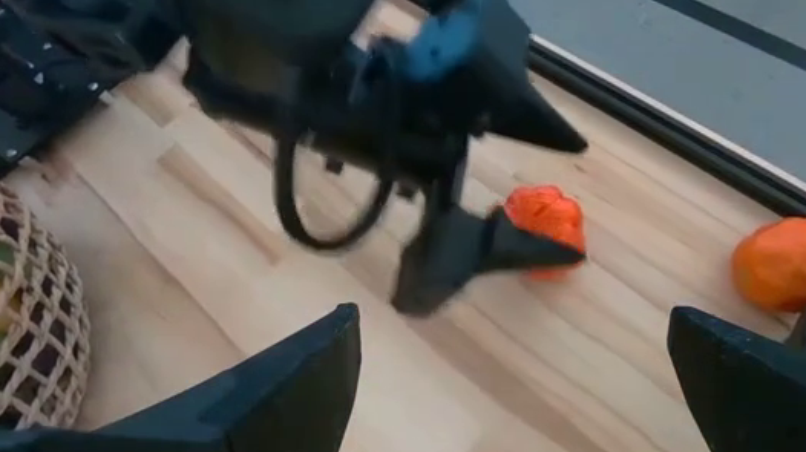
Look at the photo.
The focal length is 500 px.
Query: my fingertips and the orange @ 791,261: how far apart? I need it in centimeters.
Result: Around 32cm to the orange @ 791,261.
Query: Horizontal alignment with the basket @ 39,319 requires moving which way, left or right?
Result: It's left for the basket @ 39,319.
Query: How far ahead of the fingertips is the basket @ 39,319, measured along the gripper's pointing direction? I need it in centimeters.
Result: About 24cm along the axis.
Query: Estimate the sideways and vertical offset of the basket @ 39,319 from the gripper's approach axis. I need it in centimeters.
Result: You'd move 35cm to the left and 14cm down.
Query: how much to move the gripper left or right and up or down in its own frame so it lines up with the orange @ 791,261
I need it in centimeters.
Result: Shift 21cm to the right and 8cm down.
